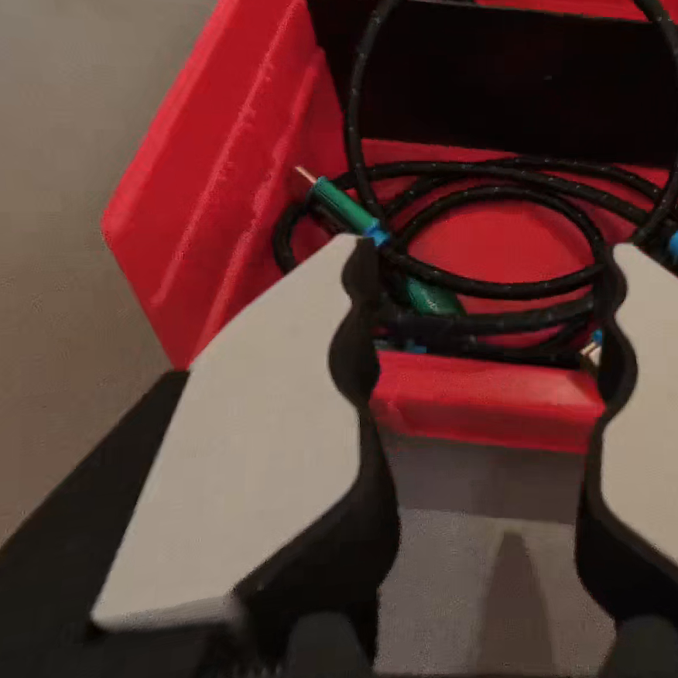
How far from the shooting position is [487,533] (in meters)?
0.210

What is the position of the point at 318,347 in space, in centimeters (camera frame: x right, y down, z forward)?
(-0.2, 0.1, 9.8)

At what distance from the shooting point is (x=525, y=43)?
0.756 ft

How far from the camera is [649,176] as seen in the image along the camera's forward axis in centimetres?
26.3

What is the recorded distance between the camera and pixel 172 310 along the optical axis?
0.614 feet

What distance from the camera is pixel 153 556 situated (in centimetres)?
7.4

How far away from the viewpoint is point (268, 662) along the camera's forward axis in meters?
0.072

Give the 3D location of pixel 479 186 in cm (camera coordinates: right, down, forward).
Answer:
(6.7, -7.2, 27.8)

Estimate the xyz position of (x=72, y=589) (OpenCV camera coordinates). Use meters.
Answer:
(-0.025, 0.024, 0.072)

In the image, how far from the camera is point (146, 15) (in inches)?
14.88

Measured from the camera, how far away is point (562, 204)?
0.251 m

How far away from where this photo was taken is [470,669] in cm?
19.3
